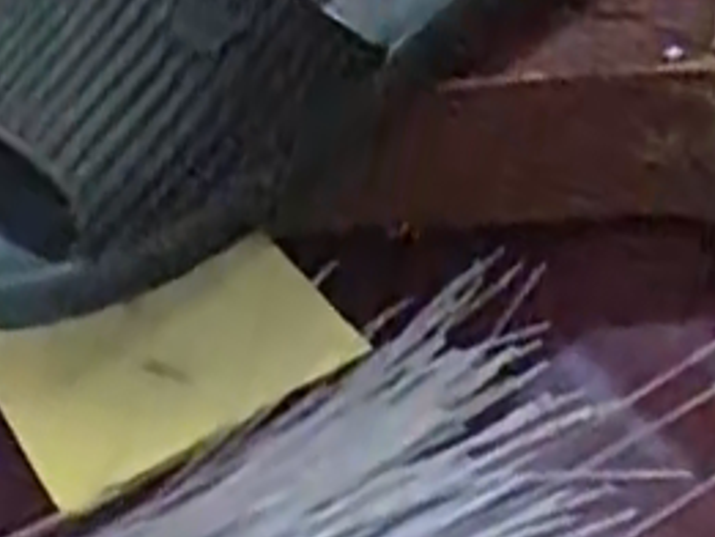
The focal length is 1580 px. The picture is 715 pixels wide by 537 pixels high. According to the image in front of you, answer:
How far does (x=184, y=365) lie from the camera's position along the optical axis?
0.550 metres

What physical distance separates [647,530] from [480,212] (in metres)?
0.131

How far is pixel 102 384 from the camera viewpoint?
0.554 meters

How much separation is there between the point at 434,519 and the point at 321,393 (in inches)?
2.49

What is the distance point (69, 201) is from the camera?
0.472 metres

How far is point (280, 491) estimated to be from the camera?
500mm

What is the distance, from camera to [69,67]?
476 millimetres

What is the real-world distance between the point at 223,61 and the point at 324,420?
0.396ft

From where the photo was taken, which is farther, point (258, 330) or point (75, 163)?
point (258, 330)

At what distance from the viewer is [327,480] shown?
0.502 metres

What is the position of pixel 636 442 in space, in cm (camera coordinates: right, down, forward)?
(8.8, 5.5, 49.5)

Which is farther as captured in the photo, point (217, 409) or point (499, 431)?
point (217, 409)

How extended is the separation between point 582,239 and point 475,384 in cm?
6.7

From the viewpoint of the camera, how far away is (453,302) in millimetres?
541

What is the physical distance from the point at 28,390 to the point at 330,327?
0.105 m

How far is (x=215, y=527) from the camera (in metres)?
0.492

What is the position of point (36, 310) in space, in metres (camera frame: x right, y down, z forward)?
(-0.095, 0.013, 0.479)

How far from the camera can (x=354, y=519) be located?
1.612 feet

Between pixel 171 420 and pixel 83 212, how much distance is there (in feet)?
0.354

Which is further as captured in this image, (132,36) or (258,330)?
(258,330)

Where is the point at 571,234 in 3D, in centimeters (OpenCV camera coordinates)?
(7.3, -1.2, 54.0)
